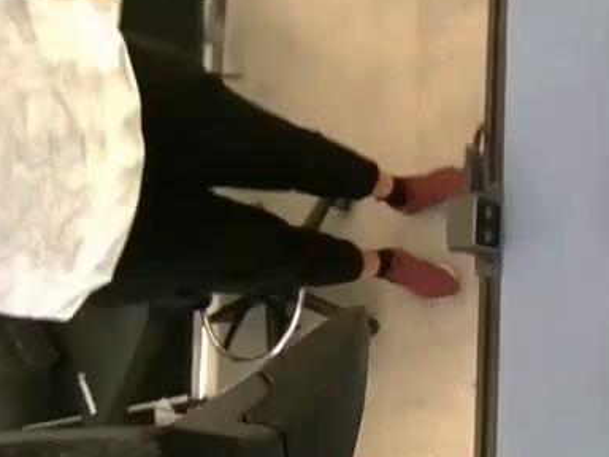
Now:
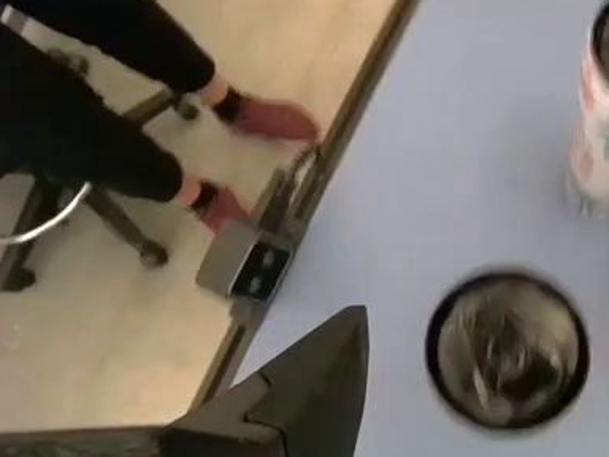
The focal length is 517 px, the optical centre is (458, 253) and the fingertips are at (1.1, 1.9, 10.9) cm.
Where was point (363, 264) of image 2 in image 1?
[558, 193]
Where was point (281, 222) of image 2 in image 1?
[484, 186]
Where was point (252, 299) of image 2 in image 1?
[489, 249]
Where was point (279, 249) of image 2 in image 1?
[494, 203]
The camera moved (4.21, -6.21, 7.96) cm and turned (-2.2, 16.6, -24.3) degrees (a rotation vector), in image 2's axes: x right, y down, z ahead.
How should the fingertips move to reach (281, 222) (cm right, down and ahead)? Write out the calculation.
In image 1: (484, 186)
Lens distortion: small
With the camera's turn undone = (484, 186) rotated by (2.2, -16.6, 24.3) degrees = (367, 150)
Parallax in x = 367 - 281 = 86 px
Pixels from centre = 367 - 458 = -91 px
Depth = (focal length · move right - pixels from centre · move ahead) / parallax = (517 · 4.21 - (-91) · 7.96) / 86 = (2176.57 - (-724.36)) / 86 = 2900.93 / 86 = 33.7 cm
Right of the camera = (x - centre x) · depth / focal length = (281 - 458) · 33.7 / 517 = -11.5 cm
Down from the camera = (y - centre y) · depth / focal length = (222 - 253) · 33.7 / 517 = -2.0 cm
Offset = (right, down, depth) - fingertips = (-11.5, -2.0, 33.7) - (1.1, 1.9, 10.9) = (-12.6, -3.9, 22.8) cm
If I closed now, would that point be between the fingertips? no
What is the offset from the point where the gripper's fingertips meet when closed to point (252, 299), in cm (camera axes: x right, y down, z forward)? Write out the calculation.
In image 1: (489, 249)
Lens distortion: small
With the camera's turn undone = (489, 249) rotated by (2.2, -16.6, 24.3) degrees = (345, 211)
Parallax in x = 345 - 252 = 93 px
Pixels from centre = 345 - 458 = -113 px
Depth = (focal length · move right - pixels from centre · move ahead) / parallax = (517 · 4.21 - (-113) · 7.96) / 93 = (2176.57 - (-899.48)) / 93 = 3076.05 / 93 = 33.1 cm
Right of the camera = (x - centre x) · depth / focal length = (252 - 458) · 33.1 / 517 = -13.2 cm
Down from the camera = (y - centre y) · depth / focal length = (299 - 253) · 33.1 / 517 = 2.9 cm
Offset = (right, down, depth) - fingertips = (-13.2, 2.9, 33.1) - (1.1, 1.9, 10.9) = (-14.3, 1.0, 22.2) cm
If I closed now, would that point be between the fingertips? no
